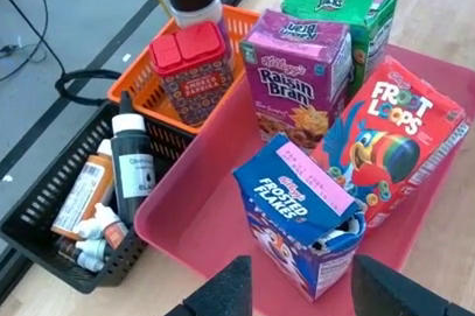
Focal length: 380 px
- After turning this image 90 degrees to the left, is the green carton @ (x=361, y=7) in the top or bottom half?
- Top
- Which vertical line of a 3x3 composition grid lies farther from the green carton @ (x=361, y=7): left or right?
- Left
